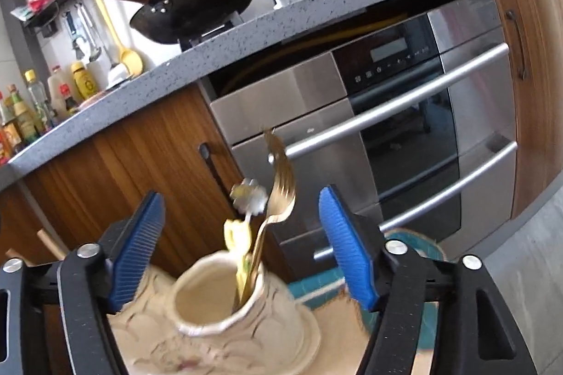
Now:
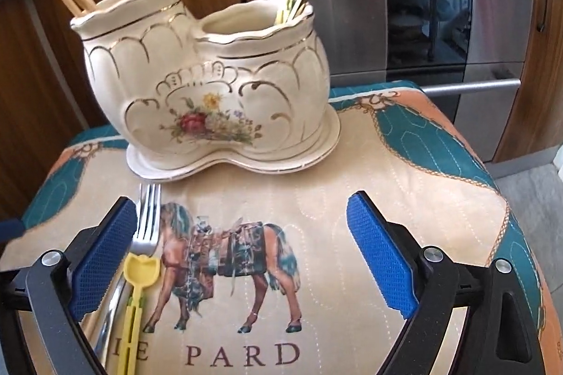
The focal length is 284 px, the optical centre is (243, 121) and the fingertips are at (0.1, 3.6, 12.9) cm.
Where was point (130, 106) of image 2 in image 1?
[135, 363]
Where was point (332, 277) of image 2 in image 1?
out of view
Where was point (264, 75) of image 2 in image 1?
[230, 348]
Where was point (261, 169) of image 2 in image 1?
out of view
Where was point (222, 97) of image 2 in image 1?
[204, 358]
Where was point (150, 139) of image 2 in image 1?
[160, 374]
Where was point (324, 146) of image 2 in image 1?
[306, 357]
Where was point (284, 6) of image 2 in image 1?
[240, 268]
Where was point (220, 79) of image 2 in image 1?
[198, 349]
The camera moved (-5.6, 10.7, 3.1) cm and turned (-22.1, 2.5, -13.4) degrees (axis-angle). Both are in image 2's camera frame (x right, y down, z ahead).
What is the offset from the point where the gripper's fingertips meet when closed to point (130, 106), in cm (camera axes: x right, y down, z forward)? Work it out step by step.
Same point in image 1: (135, 363)
Lens distortion: too large to triangulate
Depth by eye ≈ 17.3 cm
Right of the camera ≈ -7.3 cm
Down from the camera ≈ -1.0 cm
From the fingertips = (right, down, depth) - fingertips = (-7.3, -1.0, 17.3) - (0.1, 3.6, 12.9) = (-7.4, -4.6, 4.4) cm
Between the fingers? no
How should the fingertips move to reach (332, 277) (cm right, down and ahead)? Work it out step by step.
Same point in image 1: out of view, so can't triangulate
Depth by eye ≈ 14.0 cm
Right of the camera ≈ 5.1 cm
Down from the camera ≈ 9.0 cm
From the fingertips = (right, down, depth) - fingertips = (5.1, 9.0, 14.0) - (0.1, 3.6, 12.9) = (5.0, 5.4, 1.1) cm
Between the fingers? no
